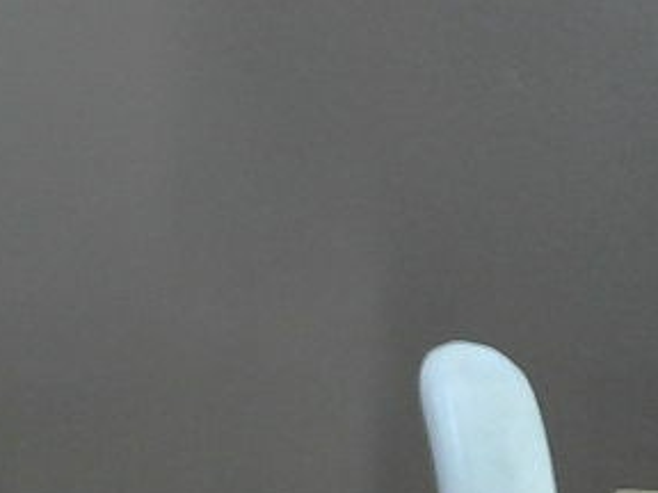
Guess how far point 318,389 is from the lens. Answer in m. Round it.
0.32

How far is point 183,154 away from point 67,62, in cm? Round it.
5

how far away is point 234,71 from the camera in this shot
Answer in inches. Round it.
13

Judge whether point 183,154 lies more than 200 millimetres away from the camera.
Yes.

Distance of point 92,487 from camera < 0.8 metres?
Yes.

